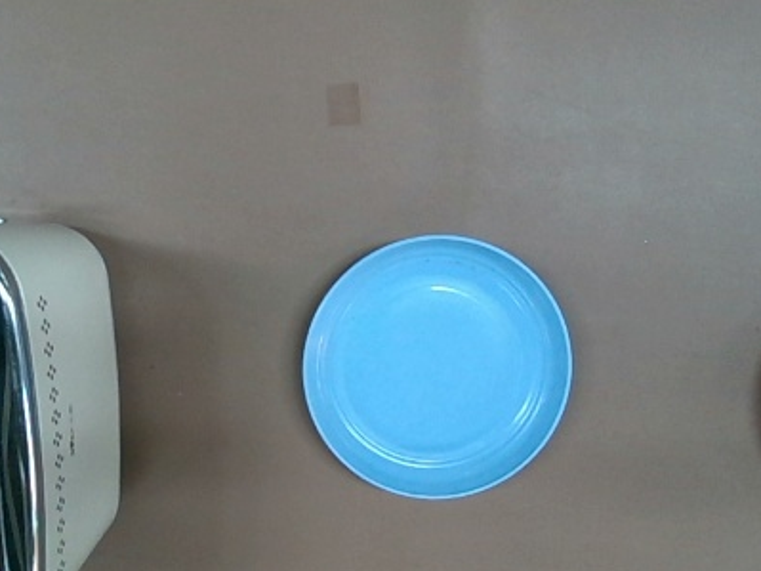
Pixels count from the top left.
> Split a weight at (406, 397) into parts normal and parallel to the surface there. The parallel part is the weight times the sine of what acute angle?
1°
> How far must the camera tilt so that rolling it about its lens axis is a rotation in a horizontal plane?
7°
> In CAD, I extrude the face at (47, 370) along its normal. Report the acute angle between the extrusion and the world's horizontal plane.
2°
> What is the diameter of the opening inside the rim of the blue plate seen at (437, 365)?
18.3 centimeters
